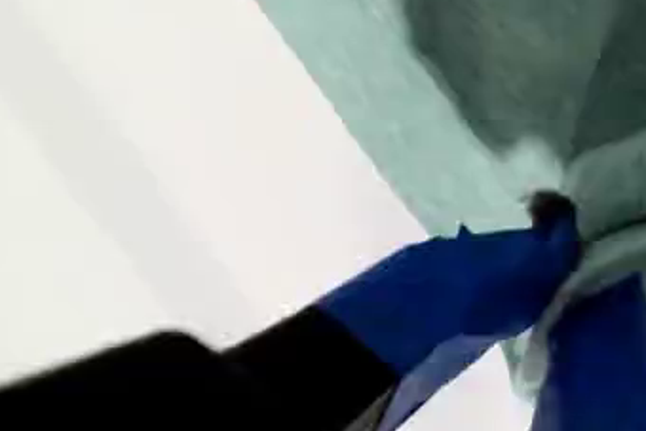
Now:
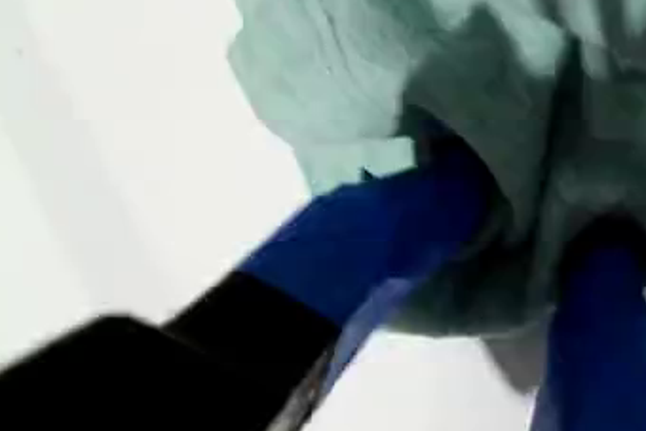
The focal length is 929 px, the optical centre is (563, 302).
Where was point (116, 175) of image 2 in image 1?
[28, 2]
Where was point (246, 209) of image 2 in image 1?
[150, 9]
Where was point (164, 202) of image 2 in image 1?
[75, 18]
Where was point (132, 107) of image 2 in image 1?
out of view
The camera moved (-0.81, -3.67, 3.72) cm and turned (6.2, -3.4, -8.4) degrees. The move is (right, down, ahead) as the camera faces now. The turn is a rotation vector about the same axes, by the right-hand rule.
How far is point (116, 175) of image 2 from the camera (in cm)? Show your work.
Same point in image 1: (28, 2)
Lens distortion: small
With the camera's turn undone = (28, 2) rotated by (-6.2, 3.4, 8.4) degrees = (153, 51)
Shift in y = 51 - 175 = -124 px
Pixels from centre = 51 - 302 = -251 px
Depth = (focal length * move down - pixels from centre * move ahead) / shift = (929 * (-3.67) - (-251) * 3.72) / (-124) = (-3409.43 - (-933.72)) / (-124) = -2475.71 / (-124) = 20.0 cm
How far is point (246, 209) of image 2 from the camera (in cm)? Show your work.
Same point in image 1: (150, 9)
Lens distortion: small
With the camera's turn undone = (150, 9) rotated by (-6.2, 3.4, 8.4) degrees = (263, 72)
Shift in y = 72 - 209 = -137 px
Pixels from centre = 72 - 302 = -230 px
Depth = (focal length * move down - pixels from centre * move ahead) / shift = (929 * (-3.67) - (-230) * 3.72) / (-137) = (-3409.43 - (-855.6)) / (-137) = -2553.83 / (-137) = 18.6 cm
